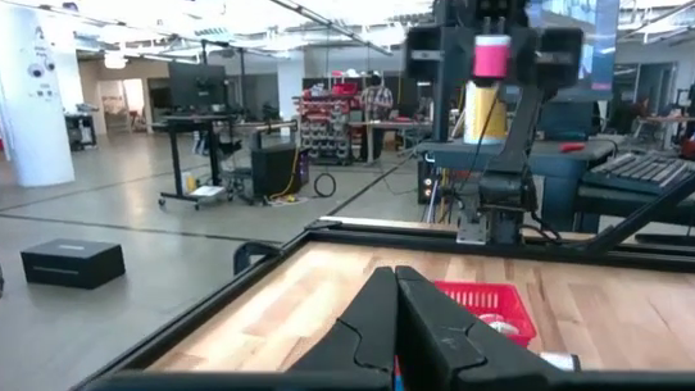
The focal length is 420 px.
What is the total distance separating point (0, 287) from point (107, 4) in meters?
3.746

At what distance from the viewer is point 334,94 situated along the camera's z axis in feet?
17.433

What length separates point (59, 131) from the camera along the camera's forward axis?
482.7 centimetres

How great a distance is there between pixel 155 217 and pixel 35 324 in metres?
1.896

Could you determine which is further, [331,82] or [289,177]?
[331,82]

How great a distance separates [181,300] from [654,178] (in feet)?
7.453

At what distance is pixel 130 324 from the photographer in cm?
209.7

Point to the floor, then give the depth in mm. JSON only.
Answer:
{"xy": [135, 232], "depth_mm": 3504}

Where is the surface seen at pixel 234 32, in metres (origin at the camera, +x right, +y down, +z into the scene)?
(-1.413, -2.025, 5.254)

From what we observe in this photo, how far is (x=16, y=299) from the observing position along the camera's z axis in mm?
2407

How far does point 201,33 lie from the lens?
5.210 m

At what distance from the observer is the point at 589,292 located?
1.853 ft

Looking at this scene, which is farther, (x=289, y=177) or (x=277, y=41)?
(x=277, y=41)

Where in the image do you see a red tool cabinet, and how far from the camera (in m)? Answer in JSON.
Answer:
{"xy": [332, 122], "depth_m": 5.417}

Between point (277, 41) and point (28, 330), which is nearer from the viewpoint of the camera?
point (28, 330)

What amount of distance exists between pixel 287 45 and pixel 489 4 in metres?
5.195

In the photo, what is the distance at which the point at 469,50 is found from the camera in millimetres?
441

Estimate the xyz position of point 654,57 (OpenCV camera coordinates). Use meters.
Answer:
(3.340, -1.507, 4.457)

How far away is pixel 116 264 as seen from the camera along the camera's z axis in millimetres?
2696
